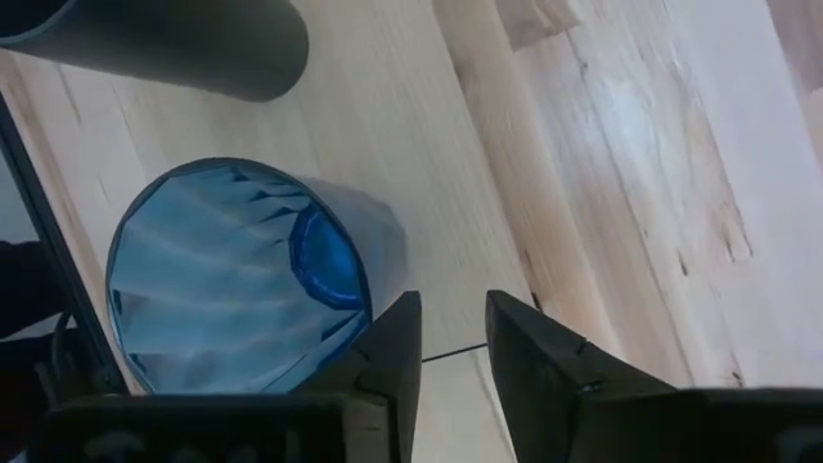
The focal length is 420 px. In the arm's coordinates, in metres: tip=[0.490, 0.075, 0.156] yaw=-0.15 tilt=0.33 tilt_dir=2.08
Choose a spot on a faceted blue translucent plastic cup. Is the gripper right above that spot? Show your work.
Faceted blue translucent plastic cup: pixel (304, 248)
Going straight down, the gripper lands at: (478, 245)
Offset right in the image ≈ -0.095 m
Offset up in the image ≈ -0.003 m
Image right, in the arm's axes = (cos(yaw), sin(yaw)) = (cos(-0.15), sin(-0.15)) = (0.989, -0.149)
Image up, in the arm's axes = (-sin(yaw), cos(yaw)) = (0.149, 0.989)
Move = offset right · image right + offset up · image up = -0.095 · (0.989, -0.149) + (-0.003) · (0.149, 0.989) = (-0.094, 0.011) m
New position = tip + move = (0.490, 0.075) + (-0.094, 0.011) = (0.396, 0.086) m
Distance to move = √((-0.094)² + 0.011²) = 0.095 m
Lined up (within 0.02 m)? 0.095 ≥ 0.02, so no
